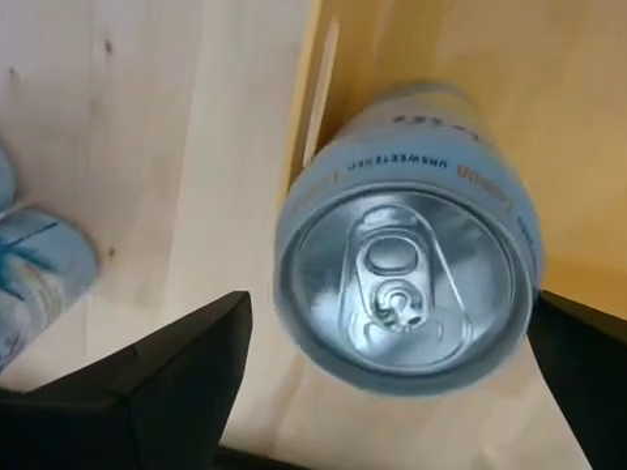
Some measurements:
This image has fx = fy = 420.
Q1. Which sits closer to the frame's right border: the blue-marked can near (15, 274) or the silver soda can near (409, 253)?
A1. the silver soda can

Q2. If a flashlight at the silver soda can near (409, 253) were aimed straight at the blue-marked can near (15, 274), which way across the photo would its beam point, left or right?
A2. left

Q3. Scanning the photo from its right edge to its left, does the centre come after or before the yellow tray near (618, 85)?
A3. after

